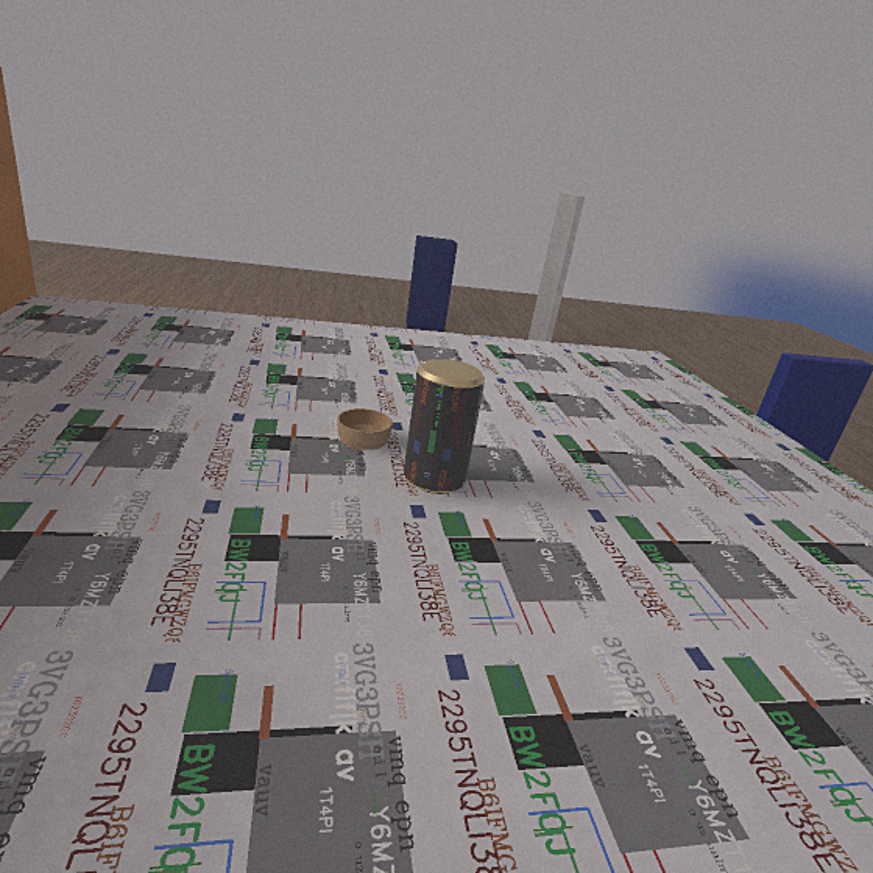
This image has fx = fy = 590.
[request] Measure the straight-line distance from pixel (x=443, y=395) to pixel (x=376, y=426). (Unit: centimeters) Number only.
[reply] 17.5
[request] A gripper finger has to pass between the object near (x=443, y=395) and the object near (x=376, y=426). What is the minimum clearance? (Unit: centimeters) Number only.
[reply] 4.5
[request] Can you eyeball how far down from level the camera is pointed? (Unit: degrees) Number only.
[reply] 26
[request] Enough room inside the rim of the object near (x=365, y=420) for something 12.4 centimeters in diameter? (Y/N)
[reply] N.
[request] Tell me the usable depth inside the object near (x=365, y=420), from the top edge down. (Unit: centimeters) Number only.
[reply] 1.8
